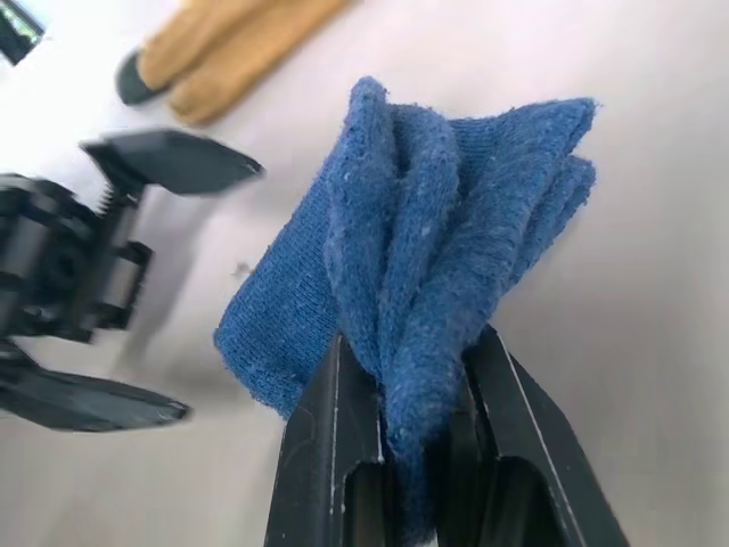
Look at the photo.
Query: The sock near column 432, row 296 — depth?
Result: 6.7 cm.
Query: Taking 5 cm as the threshold, is the surface at column 706, row 369 beyond it from the camera?
Result: Yes.
Query: Estimate the distance between the camera and the surface at column 493, row 378.
Result: 6.5 cm.
Query: How far off is the surface at column 148, row 393 from whoever took this picture?
Result: 13.6 cm.
Query: how far is it the surface at column 706, row 369 to the sock near column 432, row 296
Result: 8.0 cm.
Query: Tell me the distance between the camera and the surface at column 104, row 233.
Result: 17.1 cm.
Query: The surface at column 441, row 385 is how far from the surface at column 41, row 261?
Result: 15.4 cm.
